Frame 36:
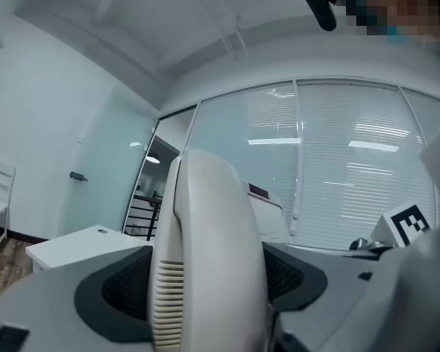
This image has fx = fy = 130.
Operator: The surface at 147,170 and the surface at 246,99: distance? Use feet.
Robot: 12.2 feet
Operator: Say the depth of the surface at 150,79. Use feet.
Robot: 5.9 feet
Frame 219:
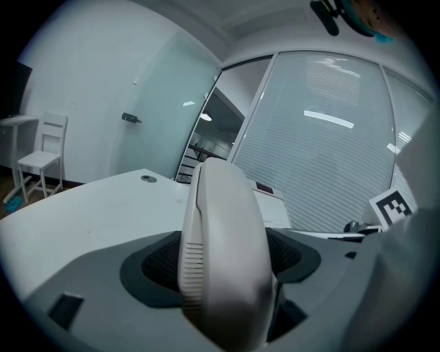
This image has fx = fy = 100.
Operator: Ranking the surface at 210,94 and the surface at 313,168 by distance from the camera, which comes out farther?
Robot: the surface at 210,94
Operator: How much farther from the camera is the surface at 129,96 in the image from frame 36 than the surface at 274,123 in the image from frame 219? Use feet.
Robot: 2.6 feet
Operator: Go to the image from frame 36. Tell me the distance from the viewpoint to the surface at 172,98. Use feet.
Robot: 6.4 feet
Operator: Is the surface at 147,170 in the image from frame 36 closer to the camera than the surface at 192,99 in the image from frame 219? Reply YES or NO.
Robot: NO
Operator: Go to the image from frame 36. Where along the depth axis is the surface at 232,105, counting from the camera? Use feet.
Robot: 4.1 feet
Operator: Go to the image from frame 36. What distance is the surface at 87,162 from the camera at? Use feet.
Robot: 3.6 feet
